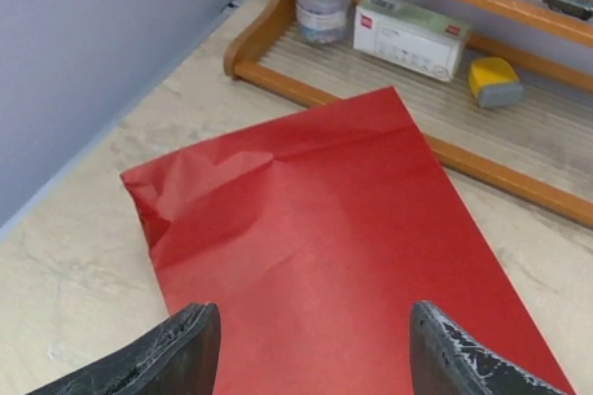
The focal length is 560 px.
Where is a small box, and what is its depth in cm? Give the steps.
Pixel: (411, 35)
Edge pixels: (355, 18), (461, 53)
Span in the image = √((461 - 355)² + (53 - 18)²) = 112 px
Physical span ≈ 11.2 cm
Depth = focal length × physical span / span in the image = 560 × 11.2 / 112 = 56.0 cm
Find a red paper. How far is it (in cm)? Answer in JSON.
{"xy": [307, 223], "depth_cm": 39.5}
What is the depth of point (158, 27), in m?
0.619
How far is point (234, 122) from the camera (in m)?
0.557
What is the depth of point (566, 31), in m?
0.421
